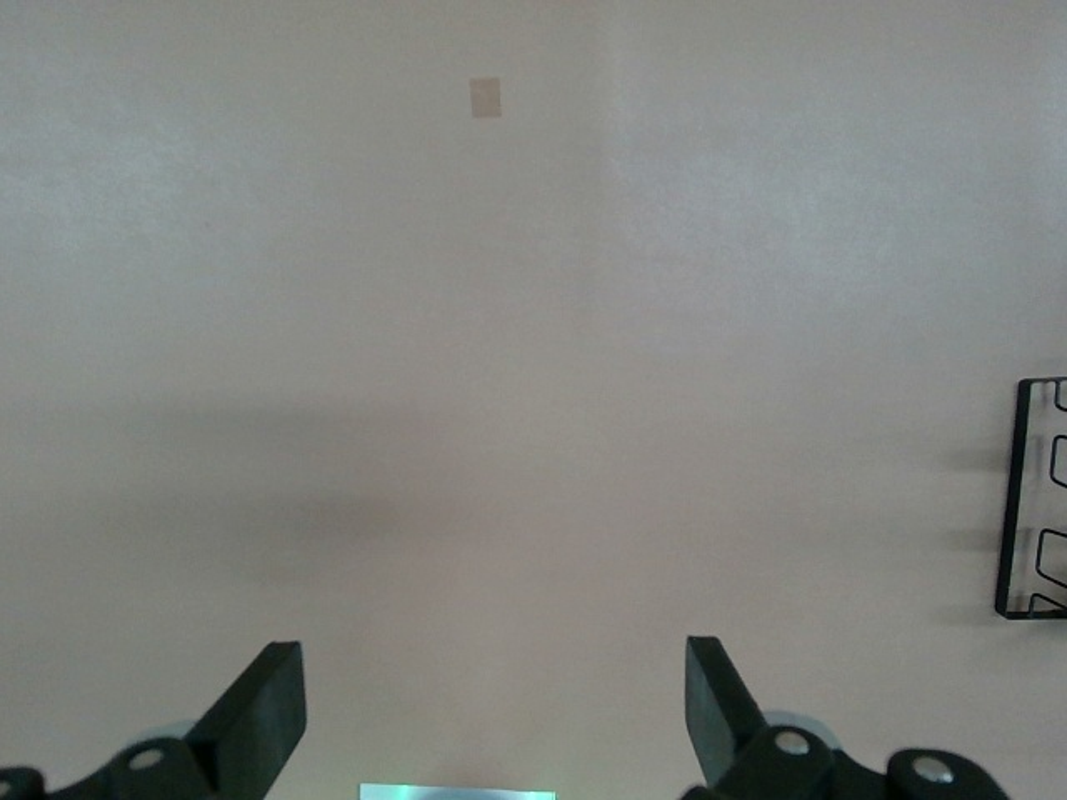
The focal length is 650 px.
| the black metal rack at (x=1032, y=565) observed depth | 59.4 cm |
